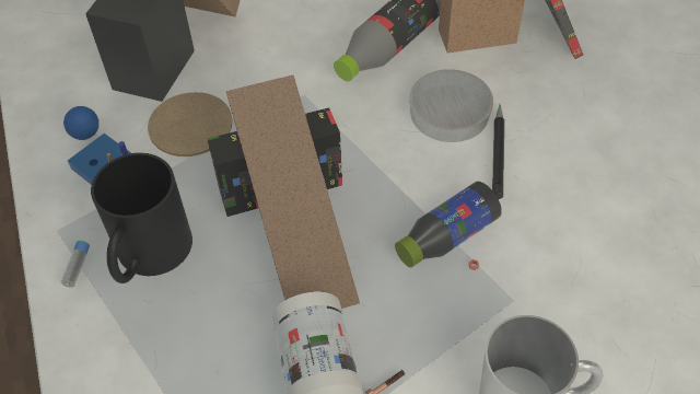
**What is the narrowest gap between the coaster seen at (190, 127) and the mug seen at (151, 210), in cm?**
8.3 cm

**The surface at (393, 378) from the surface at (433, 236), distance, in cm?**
14.9 cm

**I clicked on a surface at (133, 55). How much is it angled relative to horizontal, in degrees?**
90 deg

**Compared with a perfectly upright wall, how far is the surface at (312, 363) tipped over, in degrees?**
78 deg

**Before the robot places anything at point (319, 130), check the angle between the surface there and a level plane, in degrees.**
1 deg

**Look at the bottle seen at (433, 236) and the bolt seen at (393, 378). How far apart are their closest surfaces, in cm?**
10.9 cm

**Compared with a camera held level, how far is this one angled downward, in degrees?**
53 deg

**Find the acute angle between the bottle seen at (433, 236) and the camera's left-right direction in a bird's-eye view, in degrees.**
37 deg

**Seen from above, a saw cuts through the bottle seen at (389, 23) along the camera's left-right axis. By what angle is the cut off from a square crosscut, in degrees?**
41 deg

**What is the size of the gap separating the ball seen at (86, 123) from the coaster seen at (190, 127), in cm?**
5.6 cm

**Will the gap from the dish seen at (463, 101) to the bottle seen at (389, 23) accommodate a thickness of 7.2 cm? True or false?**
false

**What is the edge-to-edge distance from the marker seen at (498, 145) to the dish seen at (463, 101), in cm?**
0.6 cm

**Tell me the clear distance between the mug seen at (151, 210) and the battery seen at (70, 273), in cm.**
2.8 cm

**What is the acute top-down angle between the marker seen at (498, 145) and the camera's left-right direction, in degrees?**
83 deg

